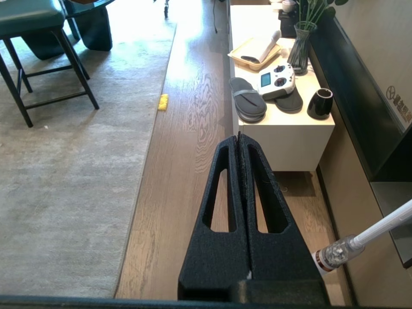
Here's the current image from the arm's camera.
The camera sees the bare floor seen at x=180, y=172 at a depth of 144.1 centimetres.
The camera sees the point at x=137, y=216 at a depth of 127.8 centimetres.
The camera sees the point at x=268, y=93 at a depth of 114.1 centimetres.
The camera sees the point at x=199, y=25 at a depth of 255.4 centimetres.
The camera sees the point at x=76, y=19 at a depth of 209.2 centimetres.
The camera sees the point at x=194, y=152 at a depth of 153.0 centimetres.
